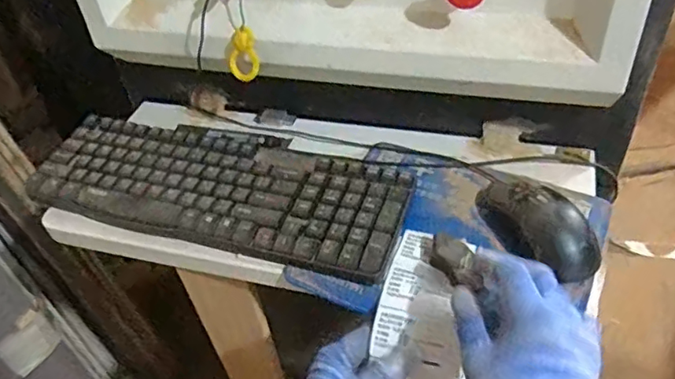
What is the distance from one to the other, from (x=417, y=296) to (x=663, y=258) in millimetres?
1619

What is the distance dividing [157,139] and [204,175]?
0.087 metres

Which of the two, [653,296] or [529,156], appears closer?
[529,156]

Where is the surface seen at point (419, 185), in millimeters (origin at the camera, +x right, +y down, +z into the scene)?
(80, -4, 552)

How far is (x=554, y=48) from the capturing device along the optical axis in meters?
0.483

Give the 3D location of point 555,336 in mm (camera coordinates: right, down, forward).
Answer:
(137, 93, 355)

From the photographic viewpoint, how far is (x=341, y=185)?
1.722 ft

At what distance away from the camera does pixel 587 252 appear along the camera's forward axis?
1.510 ft

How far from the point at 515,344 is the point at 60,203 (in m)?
0.452

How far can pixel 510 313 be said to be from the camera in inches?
14.28

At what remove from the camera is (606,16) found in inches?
17.84

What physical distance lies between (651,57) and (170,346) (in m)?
1.510

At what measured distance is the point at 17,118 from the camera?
57.98 inches

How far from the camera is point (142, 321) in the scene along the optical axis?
163.8 cm

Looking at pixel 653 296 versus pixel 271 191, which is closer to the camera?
pixel 271 191

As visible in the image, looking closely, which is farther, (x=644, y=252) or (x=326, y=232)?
(x=644, y=252)

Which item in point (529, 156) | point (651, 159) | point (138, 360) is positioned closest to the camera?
point (529, 156)

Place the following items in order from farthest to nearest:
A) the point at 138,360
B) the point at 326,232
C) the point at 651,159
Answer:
the point at 651,159, the point at 138,360, the point at 326,232

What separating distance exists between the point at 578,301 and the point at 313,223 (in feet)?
0.747

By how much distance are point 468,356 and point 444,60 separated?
263mm

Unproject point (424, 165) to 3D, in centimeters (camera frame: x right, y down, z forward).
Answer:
(8.9, -2.4, 57.4)

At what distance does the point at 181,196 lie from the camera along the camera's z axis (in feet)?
1.768

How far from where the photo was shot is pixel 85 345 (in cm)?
159.2
